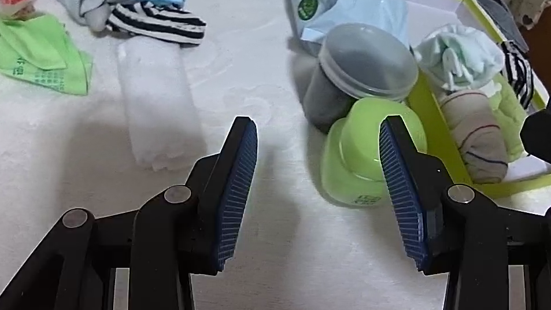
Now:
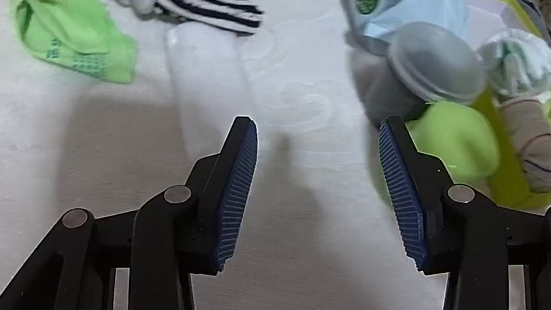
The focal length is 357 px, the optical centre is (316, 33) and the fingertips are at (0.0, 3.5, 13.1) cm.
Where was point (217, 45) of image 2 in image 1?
[161, 56]
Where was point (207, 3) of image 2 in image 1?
[152, 18]
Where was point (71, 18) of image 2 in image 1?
[34, 38]
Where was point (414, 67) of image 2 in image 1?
[341, 67]
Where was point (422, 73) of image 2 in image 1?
[349, 72]
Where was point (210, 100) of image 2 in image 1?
[155, 106]
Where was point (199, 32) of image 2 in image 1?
[145, 45]
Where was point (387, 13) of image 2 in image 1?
[322, 17]
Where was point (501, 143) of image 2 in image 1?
[435, 136]
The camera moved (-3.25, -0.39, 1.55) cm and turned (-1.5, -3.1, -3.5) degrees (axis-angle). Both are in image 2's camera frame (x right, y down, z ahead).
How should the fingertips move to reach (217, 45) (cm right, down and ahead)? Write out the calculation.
Same point in image 1: (161, 56)
Lens distortion: too large to triangulate
Depth ≈ 21.8 cm
Right of the camera ≈ -6.2 cm
Down from the camera ≈ 0.7 cm
From the fingertips = (right, down, depth) - fingertips = (-6.2, 0.7, 21.8) - (0.0, 3.5, 13.1) = (-6.2, -2.8, 8.7) cm
Between the fingers? no
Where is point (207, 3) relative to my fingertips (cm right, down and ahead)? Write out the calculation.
Same point in image 1: (152, 18)
Lens distortion: too large to triangulate
Depth ≈ 22.7 cm
Right of the camera ≈ -7.1 cm
Down from the camera ≈ -2.0 cm
From the fingertips = (right, down, depth) - fingertips = (-7.1, -2.0, 22.7) - (0.0, 3.5, 13.1) = (-7.1, -5.5, 9.6) cm
Between the fingers? no
